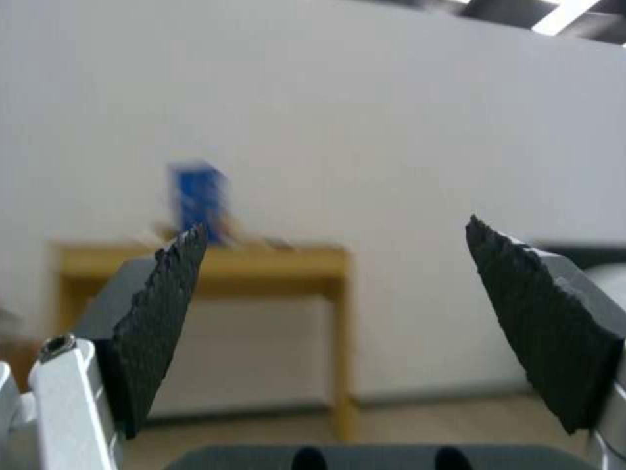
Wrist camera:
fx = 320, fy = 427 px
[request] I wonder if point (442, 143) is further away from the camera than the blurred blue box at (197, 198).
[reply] yes
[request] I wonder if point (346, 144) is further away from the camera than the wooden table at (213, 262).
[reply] yes
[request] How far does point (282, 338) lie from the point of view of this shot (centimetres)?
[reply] roughly 208.2 centimetres
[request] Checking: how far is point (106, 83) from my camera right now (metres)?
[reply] roughly 1.646 metres
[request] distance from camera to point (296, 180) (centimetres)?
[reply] roughly 204.7 centimetres
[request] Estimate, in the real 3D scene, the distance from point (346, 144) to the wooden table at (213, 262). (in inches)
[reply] roughly 40.5 inches
